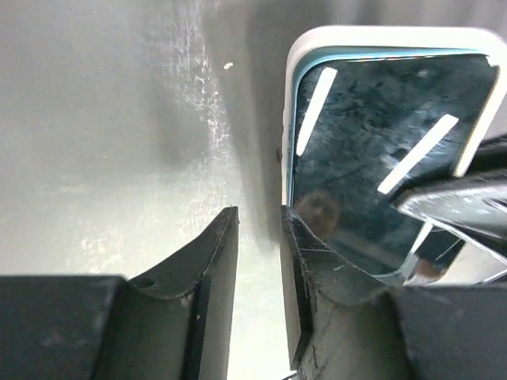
L/R of the phone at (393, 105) w.r.t. gripper - Right.
tool tip to the phone along axis - 2 centimeters.
